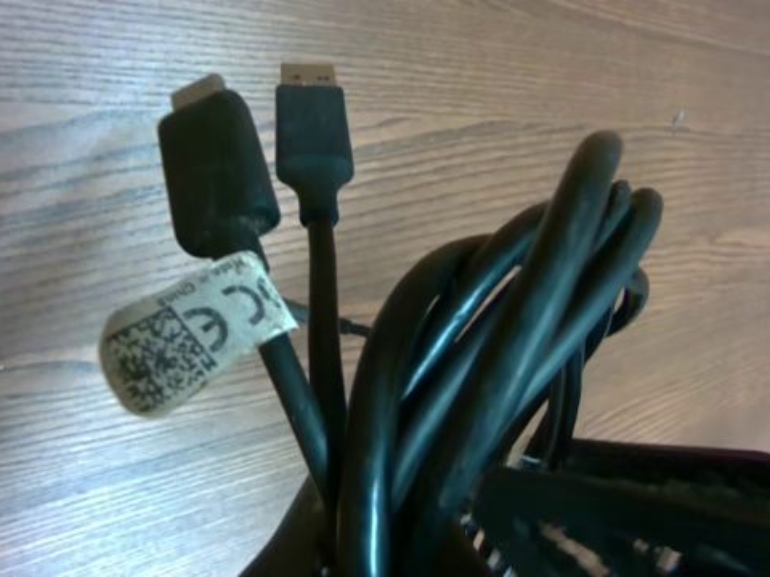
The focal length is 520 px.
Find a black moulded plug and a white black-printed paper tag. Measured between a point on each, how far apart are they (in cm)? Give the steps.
Black moulded plug: at (223, 201), depth ≈ 9.0 cm
White black-printed paper tag: at (177, 350), depth ≈ 6.9 cm
Gap in the image plane ≈ 2.3 cm
Depth gap = 9.0 − 6.9 = 2.1 cm
Total distance = √(gap in the image plane² + depth gap²) = √(2.3² + 2.1²) = 3.1 cm
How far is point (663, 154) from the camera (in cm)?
52.3
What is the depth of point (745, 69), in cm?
58.3
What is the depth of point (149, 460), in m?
0.299
